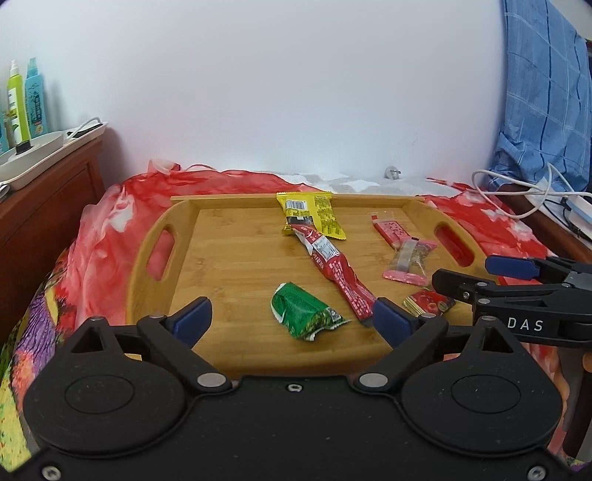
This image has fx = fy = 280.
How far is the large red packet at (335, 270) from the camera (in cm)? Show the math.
Actual span ≈ 2.5 cm
Endpoints: (327, 278), (347, 262)
Apparent span = √((347 − 327)² + (278 − 262)²) = 26 px
Depth = focal length × actual span / apparent span = 280 × 2.5 / 26 = 26.9 cm
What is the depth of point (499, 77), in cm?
47.7
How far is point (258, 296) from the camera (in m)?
0.245
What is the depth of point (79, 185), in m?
0.379
